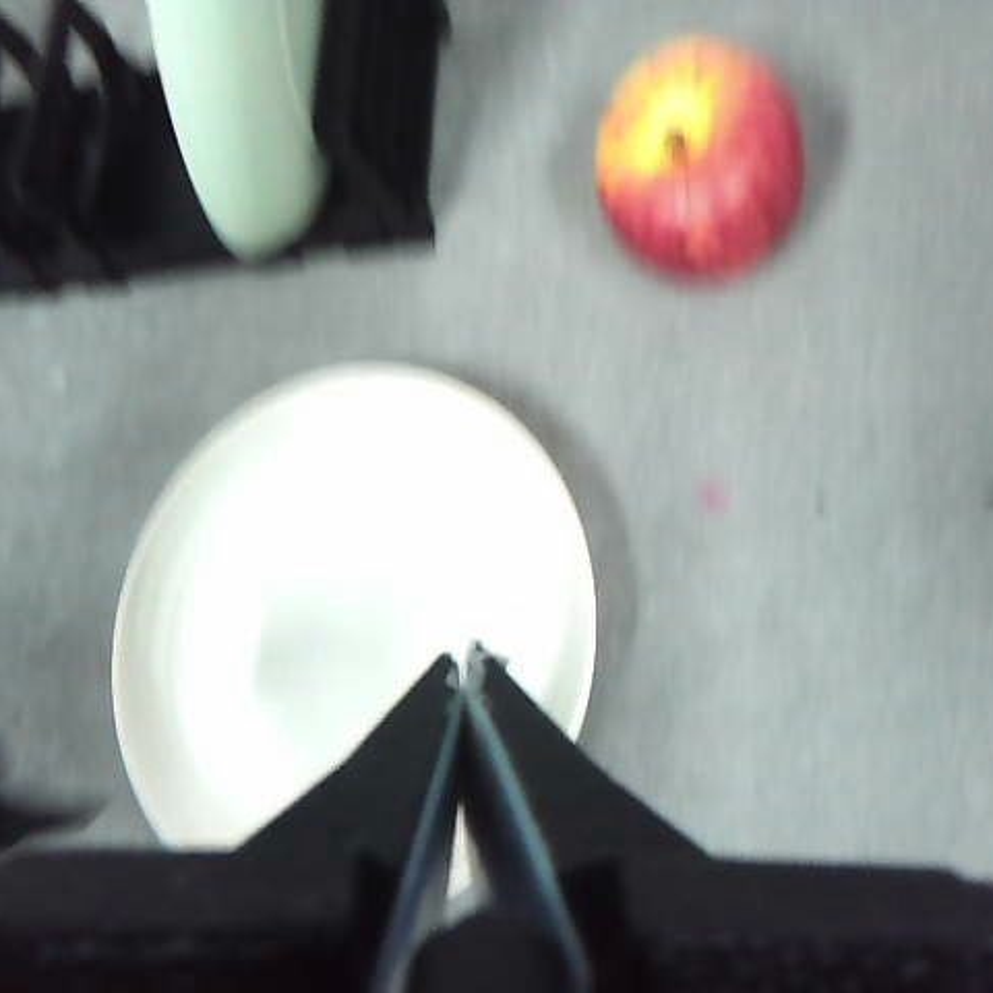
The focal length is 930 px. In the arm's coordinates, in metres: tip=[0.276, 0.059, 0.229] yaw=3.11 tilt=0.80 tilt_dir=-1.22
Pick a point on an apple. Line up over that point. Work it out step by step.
Apple: pixel (700, 156)
Spot straight below the gripper: (703, 794)
Offset right in the image: about 0.024 m
Offset up in the image: about 0.197 m
Image right, in the arm's axes = (cos(yaw), sin(yaw)) = (cos(3.11), sin(3.11)) = (-1.000, 0.032)
Image up, in the arm's axes = (-sin(yaw), cos(yaw)) = (-0.032, -1.000)
Move = offset right * image right + offset up * image up = 0.024 * (-1.000, 0.032) + 0.197 * (-0.032, -1.000) = (-0.030, -0.196) m
New position = tip + move = (0.276, 0.059) + (-0.030, -0.196) = (0.246, -0.137) m
Length of the move = sqrt((-0.030)^2 + (-0.196)^2) = 0.198 m
Lined up already (within 0.02 m)? 0.198 >= 0.02, so no
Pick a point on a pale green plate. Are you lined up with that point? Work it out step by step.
Pale green plate: pixel (241, 114)
Spot straight below the gripper: (703, 794)
Offset right in the image: about -0.110 m
Offset up in the image: about 0.201 m
Image right, in the arm's axes = (cos(yaw), sin(yaw)) = (cos(3.11), sin(3.11)) = (-1.000, 0.032)
Image up, in the arm's axes = (-sin(yaw), cos(yaw)) = (-0.032, -1.000)
Move = offset right * image right + offset up * image up = -0.110 * (-1.000, 0.032) + 0.201 * (-0.032, -1.000) = (0.104, -0.205) m
New position = tip + move = (0.276, 0.059) + (0.104, -0.205) = (0.380, -0.146) m
Length of the move = sqrt(0.104^2 + (-0.205)^2) = 0.230 m
Lined up (within 0.02 m)? 0.230 >= 0.02, so no
